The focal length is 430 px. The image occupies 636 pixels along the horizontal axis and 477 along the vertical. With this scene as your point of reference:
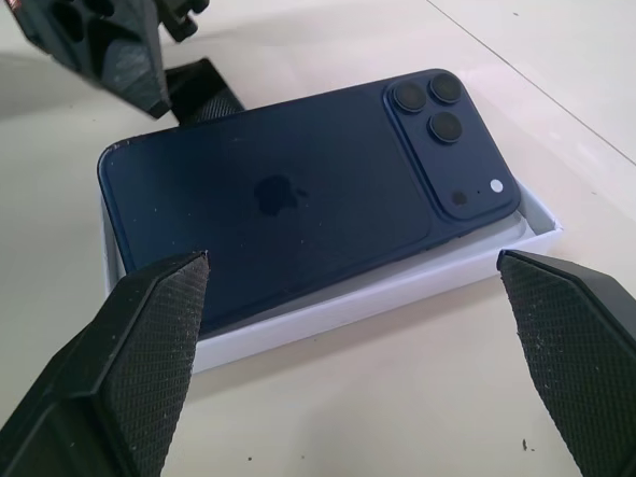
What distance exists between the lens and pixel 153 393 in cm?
6.9

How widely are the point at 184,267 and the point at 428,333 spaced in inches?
4.25

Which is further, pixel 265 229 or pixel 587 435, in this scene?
pixel 265 229

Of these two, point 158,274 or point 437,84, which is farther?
point 437,84

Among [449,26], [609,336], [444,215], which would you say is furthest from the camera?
[449,26]

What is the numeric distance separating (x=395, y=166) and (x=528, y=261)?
0.098 metres

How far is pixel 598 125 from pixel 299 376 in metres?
0.236

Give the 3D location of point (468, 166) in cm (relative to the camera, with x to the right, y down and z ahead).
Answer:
(6.6, -3.2, 18.7)

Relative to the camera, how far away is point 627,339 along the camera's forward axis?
6.2 cm

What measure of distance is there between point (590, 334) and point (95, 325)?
0.079m

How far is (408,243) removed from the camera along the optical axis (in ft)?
0.557

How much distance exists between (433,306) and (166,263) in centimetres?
11.6

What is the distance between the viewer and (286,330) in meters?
0.154

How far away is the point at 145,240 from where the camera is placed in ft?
0.493

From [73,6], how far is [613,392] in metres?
0.156

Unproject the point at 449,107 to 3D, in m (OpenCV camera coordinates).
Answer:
(0.061, -0.061, 0.196)

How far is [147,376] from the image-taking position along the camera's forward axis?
68mm

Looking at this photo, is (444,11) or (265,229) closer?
(265,229)

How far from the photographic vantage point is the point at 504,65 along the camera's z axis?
29.6 cm

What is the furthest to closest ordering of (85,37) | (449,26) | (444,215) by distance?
(449,26), (444,215), (85,37)

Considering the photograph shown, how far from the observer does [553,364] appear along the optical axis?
3.12 inches

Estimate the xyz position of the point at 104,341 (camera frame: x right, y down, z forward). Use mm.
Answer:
(-32, 15, 63)

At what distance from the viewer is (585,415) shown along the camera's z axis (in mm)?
70
